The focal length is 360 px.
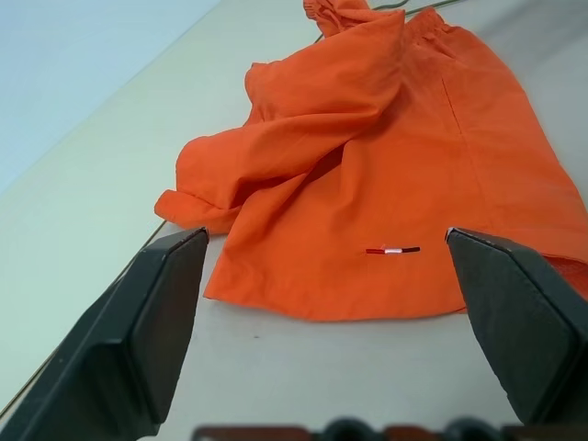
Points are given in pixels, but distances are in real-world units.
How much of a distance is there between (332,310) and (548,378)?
6.72 inches

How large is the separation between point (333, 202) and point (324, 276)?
0.07m

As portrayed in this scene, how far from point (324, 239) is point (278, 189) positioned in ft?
0.20

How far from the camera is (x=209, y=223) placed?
31.5 cm

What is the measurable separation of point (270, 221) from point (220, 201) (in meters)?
0.05

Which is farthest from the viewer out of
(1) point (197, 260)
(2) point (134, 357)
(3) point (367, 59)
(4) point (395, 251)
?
(3) point (367, 59)

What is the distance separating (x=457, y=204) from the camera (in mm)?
248

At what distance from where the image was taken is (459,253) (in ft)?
0.32

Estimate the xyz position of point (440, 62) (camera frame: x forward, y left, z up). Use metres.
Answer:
(0.364, -0.146, 0.156)

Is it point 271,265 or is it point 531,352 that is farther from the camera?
point 271,265

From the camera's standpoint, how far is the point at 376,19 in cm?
31.9

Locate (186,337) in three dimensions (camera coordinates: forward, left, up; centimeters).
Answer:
(8.4, 2.5, -2.7)

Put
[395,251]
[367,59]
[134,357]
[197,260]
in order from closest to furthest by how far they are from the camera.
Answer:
1. [134,357]
2. [197,260]
3. [395,251]
4. [367,59]

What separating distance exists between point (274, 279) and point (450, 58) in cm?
28.5

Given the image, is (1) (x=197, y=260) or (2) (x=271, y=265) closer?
(1) (x=197, y=260)

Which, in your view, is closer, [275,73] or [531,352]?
[531,352]

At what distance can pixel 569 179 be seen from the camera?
232 millimetres

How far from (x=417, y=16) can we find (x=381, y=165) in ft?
0.80

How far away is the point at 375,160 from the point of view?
0.30m

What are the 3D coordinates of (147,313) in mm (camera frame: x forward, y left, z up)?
(63, 26, -17)

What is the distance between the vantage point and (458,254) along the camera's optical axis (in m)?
0.10

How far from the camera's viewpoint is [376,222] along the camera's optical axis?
0.26m

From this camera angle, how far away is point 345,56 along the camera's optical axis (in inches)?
12.32
